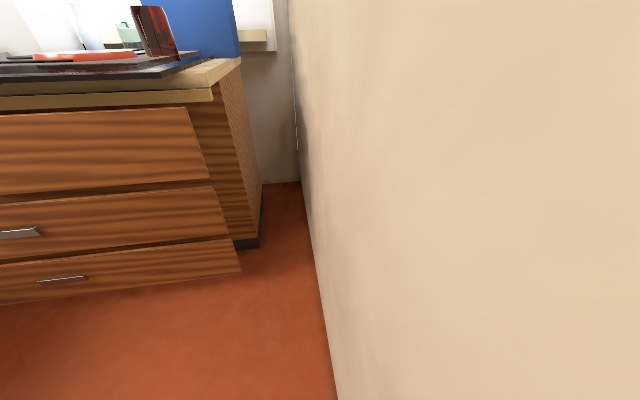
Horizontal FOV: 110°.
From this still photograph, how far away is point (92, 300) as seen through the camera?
3.561ft

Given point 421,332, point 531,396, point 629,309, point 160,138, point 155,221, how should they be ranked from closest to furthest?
1. point 629,309
2. point 531,396
3. point 421,332
4. point 160,138
5. point 155,221

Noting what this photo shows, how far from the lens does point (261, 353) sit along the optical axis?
89.8 cm

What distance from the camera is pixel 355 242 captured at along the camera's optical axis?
33.8cm

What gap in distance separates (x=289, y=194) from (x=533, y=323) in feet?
5.71

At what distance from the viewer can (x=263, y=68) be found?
1.43 meters

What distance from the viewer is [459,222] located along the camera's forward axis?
0.393 ft

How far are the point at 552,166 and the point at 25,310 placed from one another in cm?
182.6

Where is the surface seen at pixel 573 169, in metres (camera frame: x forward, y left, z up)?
(0.069, -0.078, 0.009)

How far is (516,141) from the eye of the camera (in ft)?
0.28

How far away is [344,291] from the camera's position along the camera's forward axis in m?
0.46

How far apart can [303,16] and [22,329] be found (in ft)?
5.59

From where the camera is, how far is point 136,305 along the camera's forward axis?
1063 mm

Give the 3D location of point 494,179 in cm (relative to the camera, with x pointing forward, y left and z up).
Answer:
(9.7, -7.5, 0.9)

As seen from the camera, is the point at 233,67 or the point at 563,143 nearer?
the point at 563,143

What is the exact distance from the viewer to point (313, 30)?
52.5cm

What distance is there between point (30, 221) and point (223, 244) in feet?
1.92

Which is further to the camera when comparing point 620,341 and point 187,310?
point 187,310

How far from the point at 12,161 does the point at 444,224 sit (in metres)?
1.04

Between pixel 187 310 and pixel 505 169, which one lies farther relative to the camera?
pixel 187 310

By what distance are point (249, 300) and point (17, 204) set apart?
0.85 meters

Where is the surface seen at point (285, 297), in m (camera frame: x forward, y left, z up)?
(1.089, 0.167, -0.473)

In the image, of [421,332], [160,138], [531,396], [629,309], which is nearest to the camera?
[629,309]
